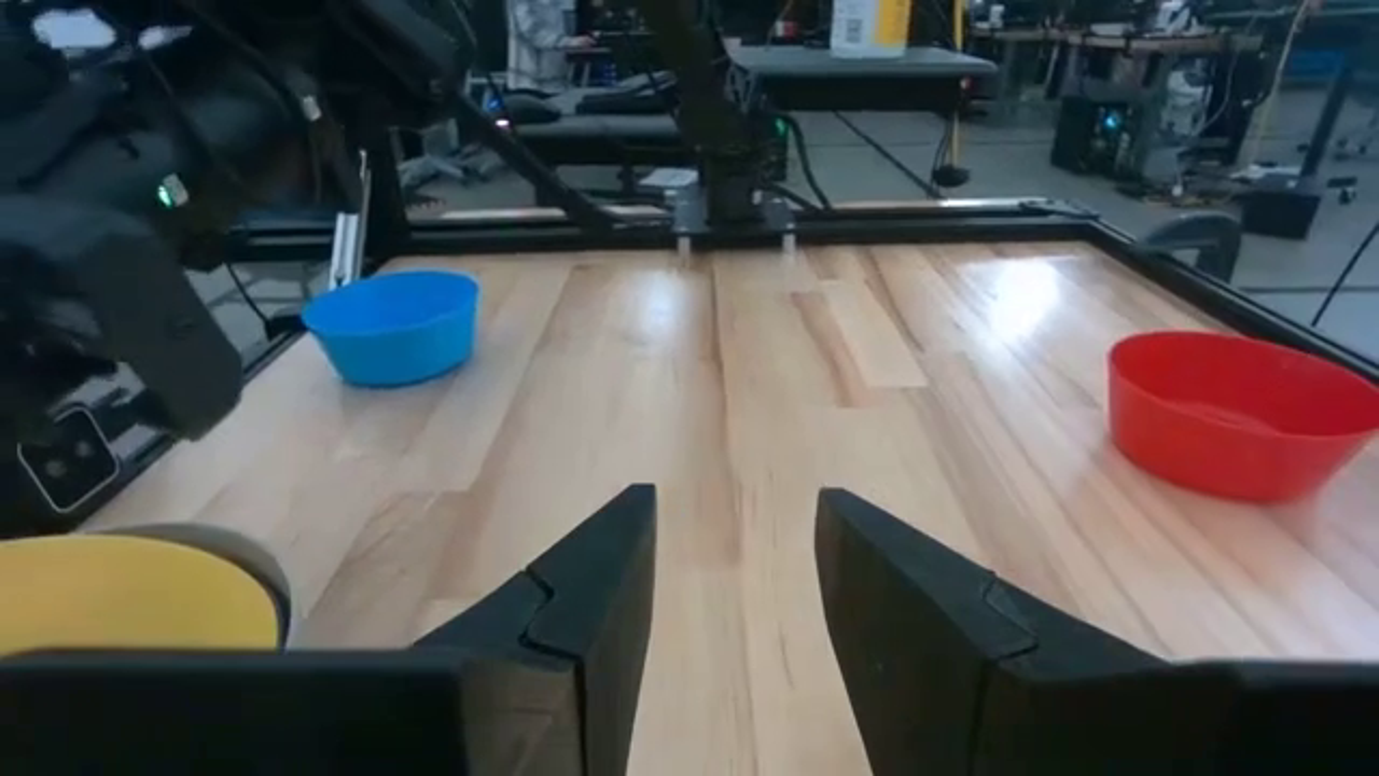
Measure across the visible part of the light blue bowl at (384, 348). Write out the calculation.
Real size ≈ 10.1 cm
Opposite edges: (319, 340), (474, 318)
Size in the image = √((474 - 319)² + (340 - 318)²) = 157 px
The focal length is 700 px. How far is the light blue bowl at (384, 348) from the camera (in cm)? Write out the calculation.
Distance = focal length · real size / size in the image = 700 · 10.1 / 157 = 45.0 cm
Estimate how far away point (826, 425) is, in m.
0.420
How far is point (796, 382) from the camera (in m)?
0.468
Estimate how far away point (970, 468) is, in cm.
37.7
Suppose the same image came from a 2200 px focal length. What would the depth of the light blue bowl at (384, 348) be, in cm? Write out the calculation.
Distance = focal length · real size / size in the image = 2200 · 10.1 / 157 = 141.5 cm
